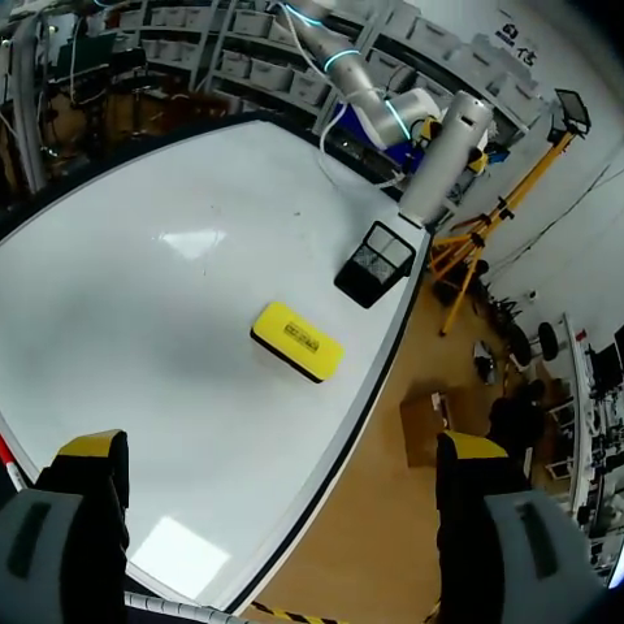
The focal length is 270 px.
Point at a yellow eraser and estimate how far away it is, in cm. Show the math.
Location: (280, 330)
Opposite edges: (261, 316), (335, 369)
Span in the image = √((335 - 261)² + (369 - 316)²) = 91 px
True span ≈ 10.7 cm
Depth = focal length · true span / span in the image = 270 · 10.7 / 91 = 31.7 cm
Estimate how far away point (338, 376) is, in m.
0.34
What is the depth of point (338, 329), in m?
0.38
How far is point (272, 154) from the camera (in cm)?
56.3
